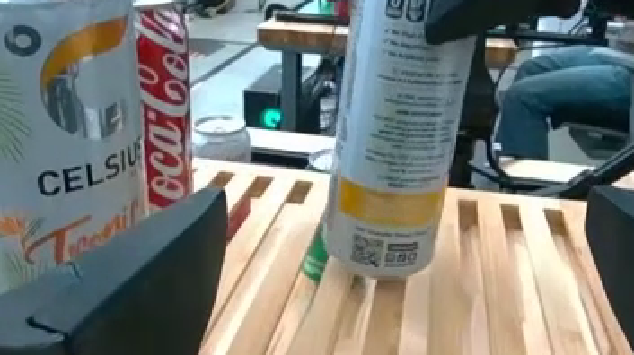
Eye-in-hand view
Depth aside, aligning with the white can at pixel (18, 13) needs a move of 94 millimetres left and 30 millimetres up.
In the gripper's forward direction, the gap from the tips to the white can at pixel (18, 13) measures 46 millimetres.
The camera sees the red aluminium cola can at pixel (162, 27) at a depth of 302 millimetres.
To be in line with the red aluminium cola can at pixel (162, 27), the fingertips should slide 113 millimetres left.
